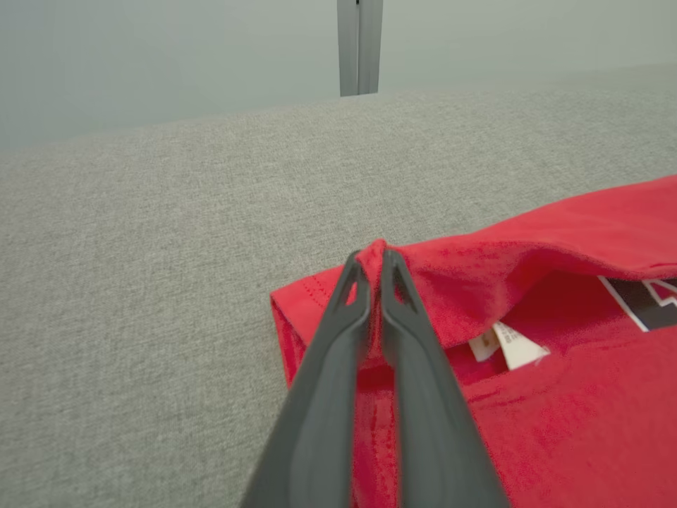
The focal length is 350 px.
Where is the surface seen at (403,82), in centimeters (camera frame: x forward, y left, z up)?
(62.6, -12.0, 32.0)

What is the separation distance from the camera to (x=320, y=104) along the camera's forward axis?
31.3 cm

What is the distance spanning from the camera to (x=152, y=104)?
0.542 metres

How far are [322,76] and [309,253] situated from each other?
0.509m

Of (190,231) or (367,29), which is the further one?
(367,29)

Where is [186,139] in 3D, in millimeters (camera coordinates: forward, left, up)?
(267, 116, 88)

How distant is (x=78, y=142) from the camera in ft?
0.925

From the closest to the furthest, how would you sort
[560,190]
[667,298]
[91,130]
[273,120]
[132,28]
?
[667,298]
[560,190]
[273,120]
[132,28]
[91,130]

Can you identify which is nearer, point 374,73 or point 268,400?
point 268,400

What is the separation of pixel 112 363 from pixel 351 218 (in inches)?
4.89

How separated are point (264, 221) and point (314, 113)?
0.148m

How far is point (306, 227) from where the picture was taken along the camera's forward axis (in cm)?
18.5

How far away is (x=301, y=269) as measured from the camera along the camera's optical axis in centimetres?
16.6

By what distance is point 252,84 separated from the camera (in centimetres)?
55.9

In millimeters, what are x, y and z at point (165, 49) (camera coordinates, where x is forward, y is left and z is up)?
(493, 250, 296)

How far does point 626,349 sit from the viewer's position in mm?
134

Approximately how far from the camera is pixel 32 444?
121 mm

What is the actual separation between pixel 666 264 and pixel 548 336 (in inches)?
3.03

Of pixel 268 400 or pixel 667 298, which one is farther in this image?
pixel 667 298

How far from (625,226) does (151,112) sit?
622mm

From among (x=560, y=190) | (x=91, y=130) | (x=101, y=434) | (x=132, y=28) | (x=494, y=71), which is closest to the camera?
(x=101, y=434)

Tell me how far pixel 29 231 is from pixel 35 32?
0.431 m

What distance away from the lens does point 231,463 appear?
11.5cm
